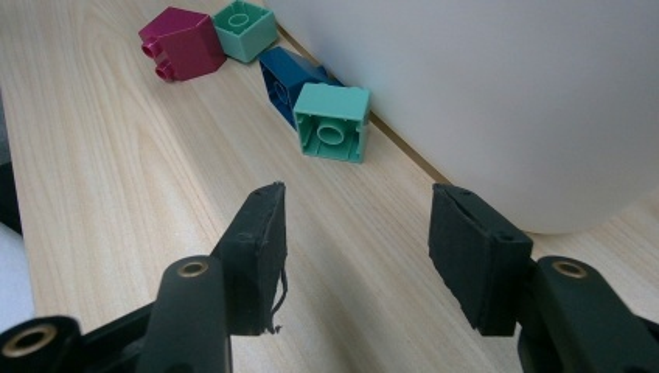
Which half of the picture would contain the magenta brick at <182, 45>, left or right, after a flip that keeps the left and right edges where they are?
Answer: Left
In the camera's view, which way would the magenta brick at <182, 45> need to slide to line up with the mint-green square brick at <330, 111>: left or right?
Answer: Right
